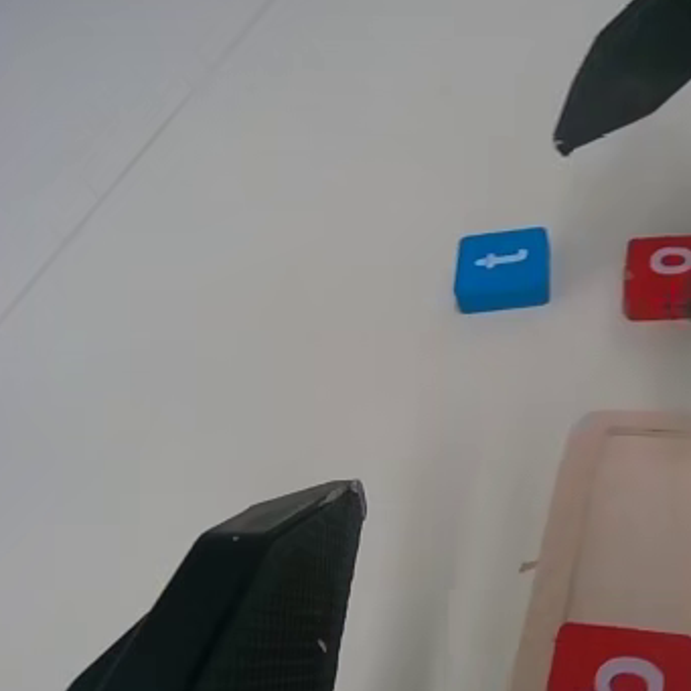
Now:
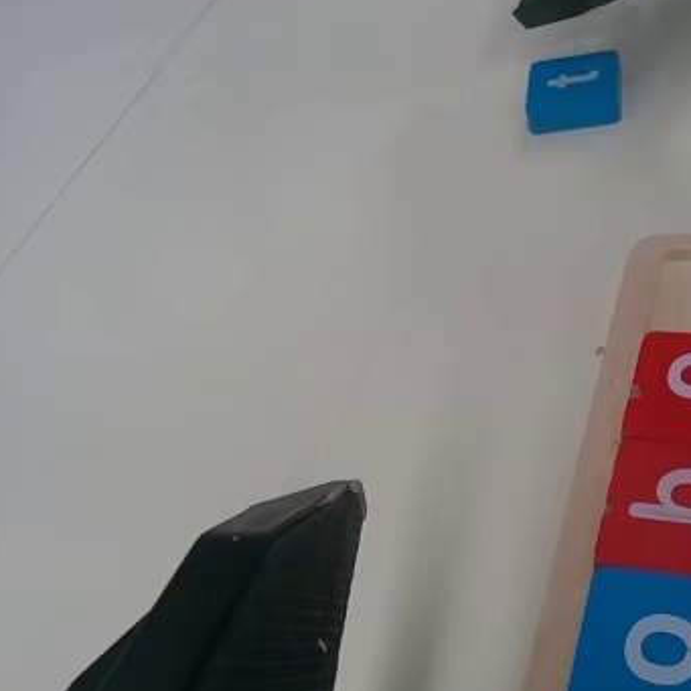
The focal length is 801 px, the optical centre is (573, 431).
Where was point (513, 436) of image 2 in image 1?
[460, 611]
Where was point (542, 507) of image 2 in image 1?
[486, 688]
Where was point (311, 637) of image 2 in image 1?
on the gripper
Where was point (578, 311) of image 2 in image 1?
[525, 481]
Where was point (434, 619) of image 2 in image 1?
out of view
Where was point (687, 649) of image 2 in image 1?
out of view
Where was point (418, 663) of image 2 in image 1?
out of view
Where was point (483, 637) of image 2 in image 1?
out of view
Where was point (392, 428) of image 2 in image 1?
hidden
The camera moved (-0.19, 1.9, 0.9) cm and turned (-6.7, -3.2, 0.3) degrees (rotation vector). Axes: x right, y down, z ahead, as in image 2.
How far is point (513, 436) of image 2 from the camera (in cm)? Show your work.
In image 1: (460, 611)
Lens distortion: small
Without the rotation = (460, 611) rotated by (6.7, 3.2, -0.3) degrees = (508, 514)
Disparity in y = 514 - 436 = 78 px
Pixels from centre = 514 - 431 = 83 px
Depth = (focal length * move down - pixels from centre * move ahead) / disparity = (801 * 1.9 - 83 * 0.9) / 78 = (1521.9 - 74.7) / 78 = 1447.2 / 78 = 18.6 cm
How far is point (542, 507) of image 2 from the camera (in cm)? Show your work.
In image 1: (486, 688)
Lens distortion: small
Without the rotation = (486, 688) rotated by (6.7, 3.2, -0.3) degrees = (534, 587)
Disparity in y = 587 - 507 = 80 px
Pixels from centre = 587 - 431 = 156 px
Depth = (focal length * move down - pixels from centre * move ahead) / disparity = (801 * 1.9 - 156 * 0.9) / 80 = (1521.9 - 140.4) / 80 = 1381.5 / 80 = 17.3 cm
